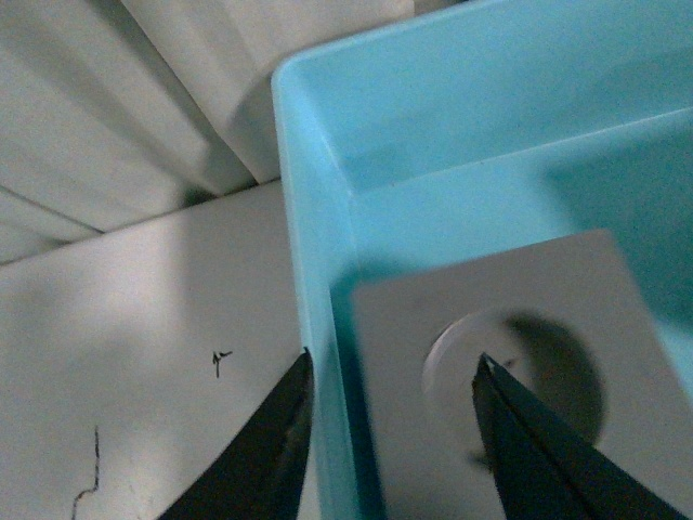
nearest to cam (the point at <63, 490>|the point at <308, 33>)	The point at <308, 33>
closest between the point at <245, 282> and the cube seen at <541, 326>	The cube seen at <541, 326>
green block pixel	Can't see any green block
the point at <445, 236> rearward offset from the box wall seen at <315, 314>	10.8 cm
